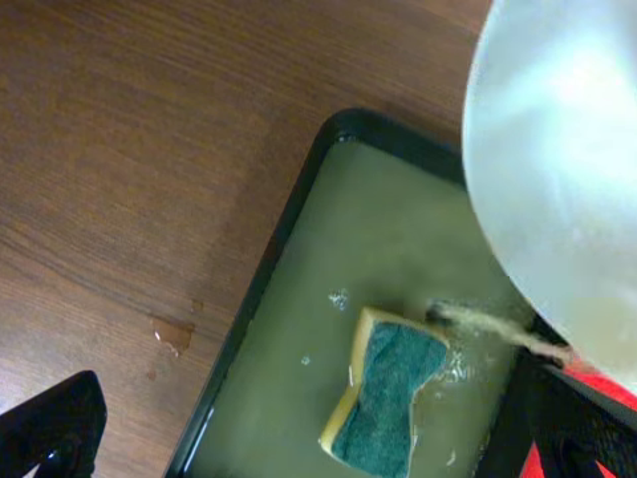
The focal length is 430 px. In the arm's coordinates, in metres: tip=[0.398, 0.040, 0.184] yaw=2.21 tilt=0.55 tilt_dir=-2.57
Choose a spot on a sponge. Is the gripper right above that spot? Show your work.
Sponge: pixel (400, 345)
Where the gripper would land: (306, 317)
Gap right in the picture ≈ 0.055 m
Gap up in the picture ≈ -0.015 m
Picture right, in the arm's axes = (cos(yaw), sin(yaw)) = (cos(2.21), sin(2.21)) = (-0.597, 0.803)
Picture up, in the arm's axes = (-sin(yaw), cos(yaw)) = (-0.803, -0.597)
Move = gap right × picture right + gap up × picture up = 0.055 × (-0.597, 0.803) + (-0.015) × (-0.803, -0.597) = (-0.021, 0.053) m
New position = tip + move = (0.398, 0.040) + (-0.021, 0.053) = (0.377, 0.093) m
Length of the move = √((-0.021)² + 0.053²) = 0.057 m
Lined up (within 0.02 m)? 0.057 ≥ 0.02, so no
